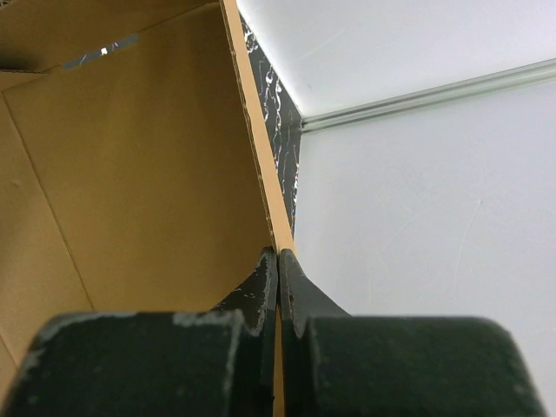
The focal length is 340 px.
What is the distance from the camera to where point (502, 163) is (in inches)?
24.40

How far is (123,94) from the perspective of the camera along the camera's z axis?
206 millimetres

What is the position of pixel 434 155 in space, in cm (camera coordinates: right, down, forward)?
(30.9, -11.5, 68.2)

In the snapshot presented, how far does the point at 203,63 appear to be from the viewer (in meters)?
0.199

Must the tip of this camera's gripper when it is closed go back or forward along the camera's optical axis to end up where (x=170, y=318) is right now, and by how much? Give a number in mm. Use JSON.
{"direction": "back", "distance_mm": 115}

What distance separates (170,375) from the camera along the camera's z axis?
3.0 centimetres

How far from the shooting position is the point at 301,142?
0.826 m

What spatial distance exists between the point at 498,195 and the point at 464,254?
0.124 m

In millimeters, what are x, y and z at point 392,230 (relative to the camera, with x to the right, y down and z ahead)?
(213, 35, 655)

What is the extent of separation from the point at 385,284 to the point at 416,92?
0.422 m

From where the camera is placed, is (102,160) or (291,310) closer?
(291,310)

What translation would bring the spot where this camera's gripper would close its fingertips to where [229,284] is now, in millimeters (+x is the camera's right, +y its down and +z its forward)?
(-30, 25, 62)

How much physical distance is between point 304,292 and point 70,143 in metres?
0.199

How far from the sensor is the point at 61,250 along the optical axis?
23.1 centimetres

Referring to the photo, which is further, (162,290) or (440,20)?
(440,20)

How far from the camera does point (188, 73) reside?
200 mm

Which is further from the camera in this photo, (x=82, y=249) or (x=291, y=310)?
(x=82, y=249)

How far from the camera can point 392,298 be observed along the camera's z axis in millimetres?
604

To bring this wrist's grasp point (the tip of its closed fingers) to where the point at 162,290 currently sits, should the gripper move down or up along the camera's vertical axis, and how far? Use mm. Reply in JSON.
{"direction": "down", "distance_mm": 32}

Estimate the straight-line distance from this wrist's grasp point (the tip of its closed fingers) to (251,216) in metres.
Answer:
0.062

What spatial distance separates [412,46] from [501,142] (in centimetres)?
24.8

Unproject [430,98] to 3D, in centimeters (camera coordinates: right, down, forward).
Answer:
(31.8, -24.3, 72.2)

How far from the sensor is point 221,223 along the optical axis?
210mm

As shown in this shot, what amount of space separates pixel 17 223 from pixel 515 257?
647 millimetres

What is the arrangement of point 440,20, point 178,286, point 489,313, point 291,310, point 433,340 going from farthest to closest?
point 440,20, point 489,313, point 178,286, point 291,310, point 433,340

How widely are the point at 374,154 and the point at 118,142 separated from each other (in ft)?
2.020

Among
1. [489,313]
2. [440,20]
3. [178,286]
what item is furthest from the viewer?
[440,20]
